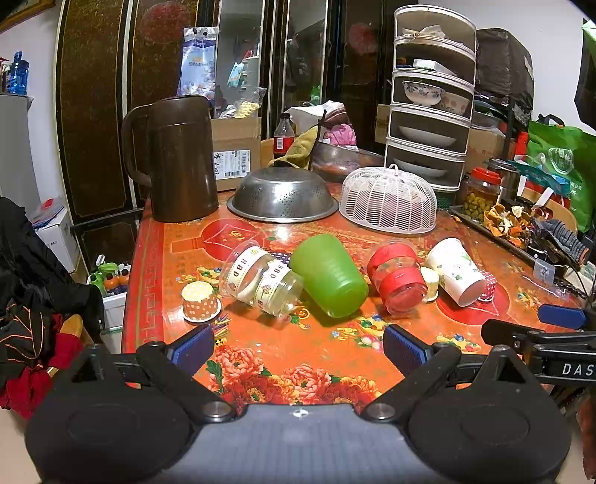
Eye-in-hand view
Operator: Work out how far the point at (222,409) is from the camera's viewpoint.
Robot: 2.3 in
Operator: Work out how far the point at (181,228) is from the camera's viewpoint.
Robot: 19.9 in
Operator: Work out how far the point at (348,268) is from the camera's viewpoint.
Robot: 11.7 in
Operator: Work out how far the point at (238,45) is from the camera's viewpoint.
Robot: 34.5 in
Operator: Work out how far the point at (100,130) is from the camera's viewpoint.
Robot: 31.2 in
Operator: Work out how far the point at (289,326) is from the camera's viewpoint.
Robot: 11.9 in
Operator: Based on this photo, what's the distance between the point at (289,326) and the point at (181,228)?
Robot: 12.9 in
Operator: Where along the depth axis is the point at (218,239), counting from the camera?
Robot: 18.6 in
